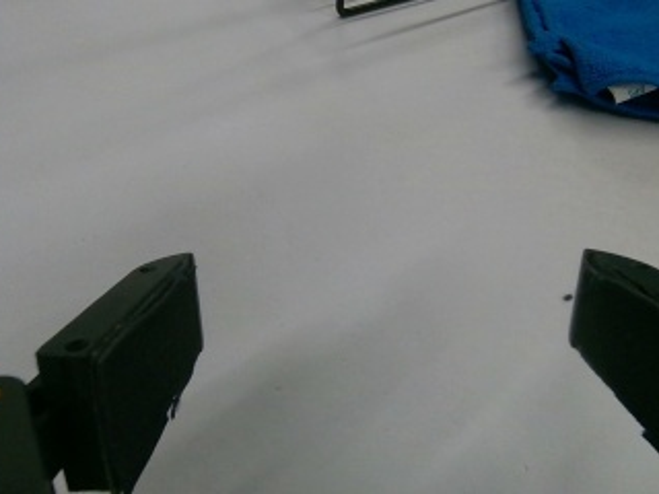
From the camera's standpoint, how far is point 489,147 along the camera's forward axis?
199mm

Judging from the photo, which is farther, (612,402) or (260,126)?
(260,126)

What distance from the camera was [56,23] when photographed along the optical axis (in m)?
0.223

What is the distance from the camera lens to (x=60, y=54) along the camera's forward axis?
0.210 metres

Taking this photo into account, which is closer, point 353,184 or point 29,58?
point 353,184

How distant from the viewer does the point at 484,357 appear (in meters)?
0.140

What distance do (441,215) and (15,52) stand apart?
20.6 centimetres

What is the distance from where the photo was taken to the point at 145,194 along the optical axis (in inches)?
6.53

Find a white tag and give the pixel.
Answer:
(631, 93)

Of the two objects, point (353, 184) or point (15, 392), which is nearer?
point (15, 392)

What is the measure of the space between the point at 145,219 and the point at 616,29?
276 mm

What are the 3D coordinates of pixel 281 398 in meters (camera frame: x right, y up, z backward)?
(-0.014, -0.043, -0.128)

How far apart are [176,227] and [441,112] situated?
0.132m

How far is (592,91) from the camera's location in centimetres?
21.5

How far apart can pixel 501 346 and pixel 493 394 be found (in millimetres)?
17

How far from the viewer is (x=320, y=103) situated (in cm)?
20.6

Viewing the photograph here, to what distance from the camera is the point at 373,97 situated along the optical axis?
21.2 centimetres

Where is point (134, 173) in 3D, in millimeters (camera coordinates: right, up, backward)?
(-74, 28, -172)
